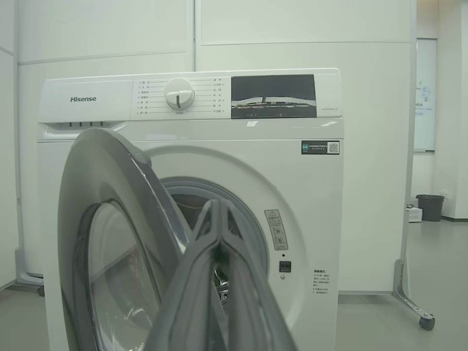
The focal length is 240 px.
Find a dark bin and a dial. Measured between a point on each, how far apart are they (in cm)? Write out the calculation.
Dark bin: pixel (430, 201), depth ≈ 280.3 cm
Dial: pixel (179, 94), depth ≈ 41.8 cm
Gap in the image plane ≈ 268.4 cm
Depth gap = 280.3 − 41.8 = 238.5 cm
Distance = √(gap in the image plane² + depth gap²) = √(268.4² + 238.5²) = 359.1 cm
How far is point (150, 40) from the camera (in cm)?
100.4
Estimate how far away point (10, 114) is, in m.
1.085
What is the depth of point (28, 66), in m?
1.057
